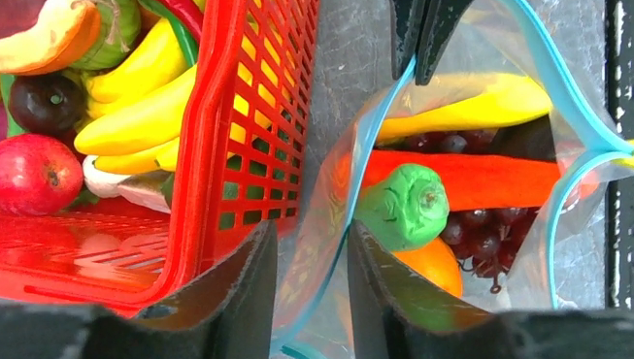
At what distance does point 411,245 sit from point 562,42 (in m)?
0.30

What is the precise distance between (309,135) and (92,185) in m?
0.21

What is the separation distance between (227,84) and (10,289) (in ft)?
0.41

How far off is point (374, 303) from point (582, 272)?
12.70 inches

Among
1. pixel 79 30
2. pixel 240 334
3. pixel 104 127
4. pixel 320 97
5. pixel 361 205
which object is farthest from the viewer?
pixel 320 97

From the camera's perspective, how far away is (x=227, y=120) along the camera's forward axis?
178 mm

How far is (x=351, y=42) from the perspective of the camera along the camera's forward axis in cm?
40.6

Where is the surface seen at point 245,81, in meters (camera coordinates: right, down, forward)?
(-0.038, -0.053, 0.224)

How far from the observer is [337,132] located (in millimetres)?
399

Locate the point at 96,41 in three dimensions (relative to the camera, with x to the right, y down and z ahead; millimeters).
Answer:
(-182, -115, 344)

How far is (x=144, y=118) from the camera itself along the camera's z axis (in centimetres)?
28.8

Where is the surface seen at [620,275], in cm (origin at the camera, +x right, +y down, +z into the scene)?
(23.7, 7.5, 32.5)

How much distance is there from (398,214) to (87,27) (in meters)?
0.29

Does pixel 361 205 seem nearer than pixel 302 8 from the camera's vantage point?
Yes

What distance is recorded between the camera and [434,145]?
273 mm

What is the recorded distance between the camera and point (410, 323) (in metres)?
0.06

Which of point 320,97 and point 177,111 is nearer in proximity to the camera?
point 177,111

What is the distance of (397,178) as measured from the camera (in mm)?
159

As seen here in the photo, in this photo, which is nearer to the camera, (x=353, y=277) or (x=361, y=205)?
(x=353, y=277)

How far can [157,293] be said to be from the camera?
0.15m

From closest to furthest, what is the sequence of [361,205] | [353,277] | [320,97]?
[353,277] → [361,205] → [320,97]

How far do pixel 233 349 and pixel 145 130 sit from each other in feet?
0.83

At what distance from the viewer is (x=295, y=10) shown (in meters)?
0.32
